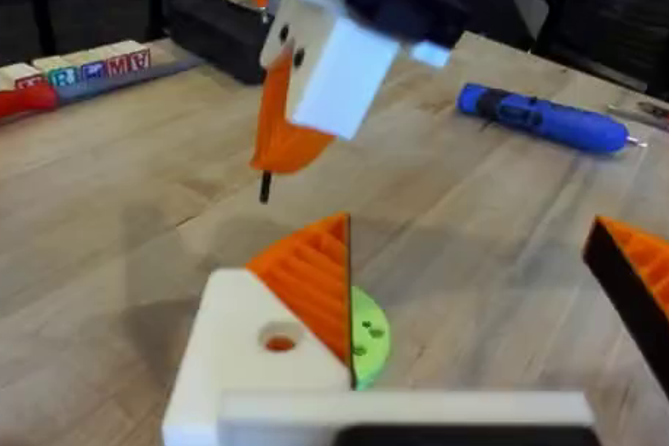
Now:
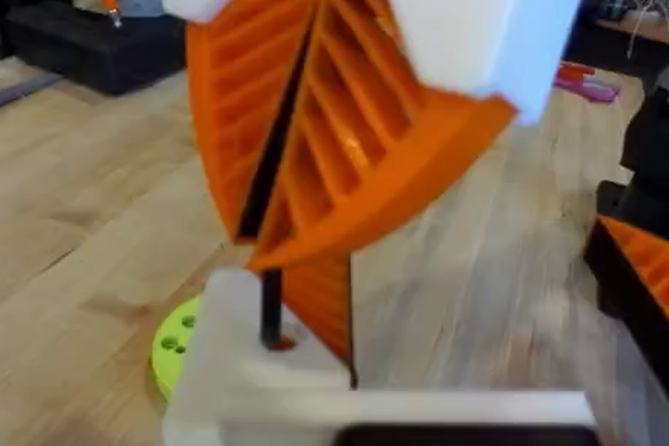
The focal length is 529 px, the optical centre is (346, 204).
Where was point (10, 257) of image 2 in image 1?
[144, 212]
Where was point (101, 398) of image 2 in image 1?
hidden
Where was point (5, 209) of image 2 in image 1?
[144, 170]
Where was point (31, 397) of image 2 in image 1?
[145, 336]
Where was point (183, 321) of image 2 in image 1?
hidden
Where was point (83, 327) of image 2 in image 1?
[196, 285]
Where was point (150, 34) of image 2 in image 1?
hidden
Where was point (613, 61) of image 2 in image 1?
out of view
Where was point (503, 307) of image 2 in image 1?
[599, 353]
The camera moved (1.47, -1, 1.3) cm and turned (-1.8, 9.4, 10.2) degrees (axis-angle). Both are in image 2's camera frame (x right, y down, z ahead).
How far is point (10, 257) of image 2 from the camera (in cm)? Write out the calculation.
In image 1: (144, 212)
Lens distortion: small
Without the rotation = (144, 212) rotated by (1.8, -9.4, -10.2) degrees = (41, 242)
Parallax in x = 41 - 10 = 31 px
Pixels from centre = 41 - 346 = -305 px
Depth = (focal length × move right - pixels from centre × move ahead) / parallax = (529 × 1.47 - (-305) × 1.3) / 31 = (777.63 - (-396.5)) / 31 = 1174.13 / 31 = 37.9 cm
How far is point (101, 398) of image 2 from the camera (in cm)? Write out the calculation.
In image 1: hidden, so can't triangulate
Depth by eye ≈ 30.2 cm
